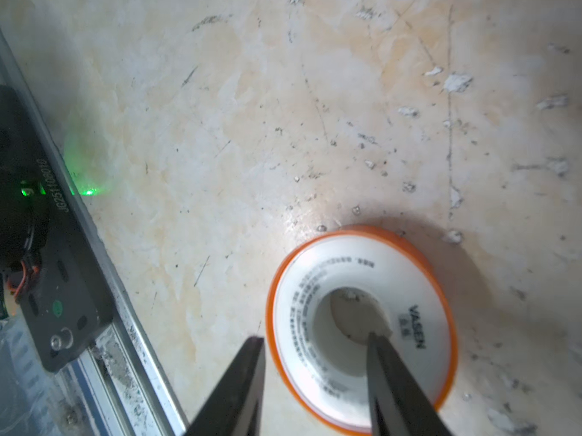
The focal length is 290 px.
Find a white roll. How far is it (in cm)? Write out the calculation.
Pixel: (416, 290)
Edge pixels: (275, 365), (444, 295)
Size in the image = sqrt((444 - 275)^2 + (365 - 295)^2) = 183 px
True size: about 6.8 cm
Depth = focal length * true size / size in the image = 290 * 6.8 / 183 = 10.8 cm
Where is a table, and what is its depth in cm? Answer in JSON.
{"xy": [284, 94], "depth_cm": 14.2}
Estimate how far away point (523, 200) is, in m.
0.108
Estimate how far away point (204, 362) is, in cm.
16.0
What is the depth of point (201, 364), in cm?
16.1
